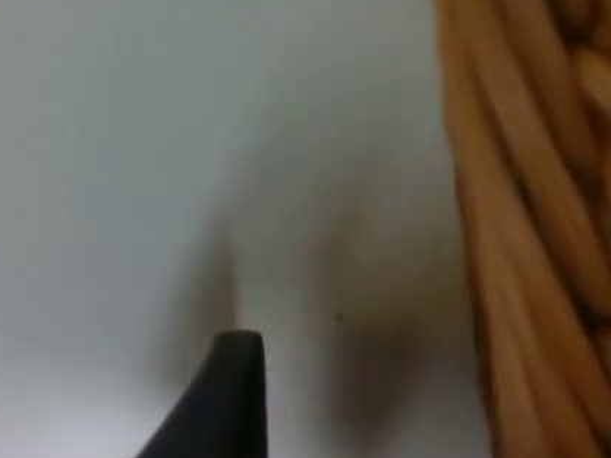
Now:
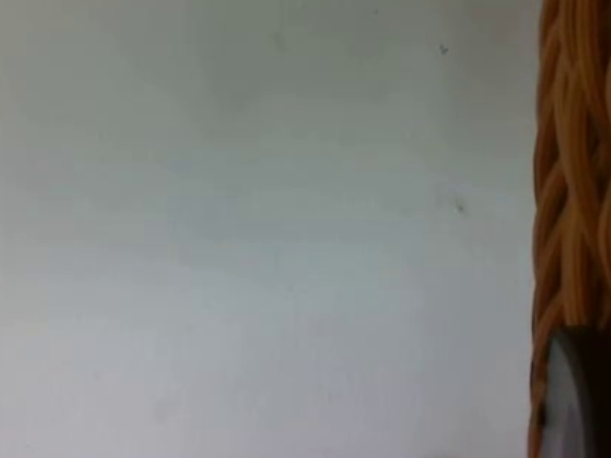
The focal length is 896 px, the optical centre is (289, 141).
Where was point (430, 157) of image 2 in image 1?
out of view
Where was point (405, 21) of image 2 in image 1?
out of view
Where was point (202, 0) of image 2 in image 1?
out of view
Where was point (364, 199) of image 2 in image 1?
out of view
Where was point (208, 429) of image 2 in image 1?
out of view
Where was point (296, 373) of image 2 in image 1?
out of view
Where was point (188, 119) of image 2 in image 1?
out of view
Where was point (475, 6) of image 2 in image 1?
out of view
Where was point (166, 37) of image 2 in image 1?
out of view
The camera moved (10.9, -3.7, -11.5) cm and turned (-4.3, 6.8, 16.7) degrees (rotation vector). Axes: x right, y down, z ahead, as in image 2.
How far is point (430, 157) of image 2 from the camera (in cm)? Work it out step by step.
In image 1: out of view, so can't triangulate
Depth ≈ 32.7 cm
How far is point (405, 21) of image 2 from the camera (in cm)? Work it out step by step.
In image 1: out of view, so can't triangulate
Depth ≈ 31.7 cm
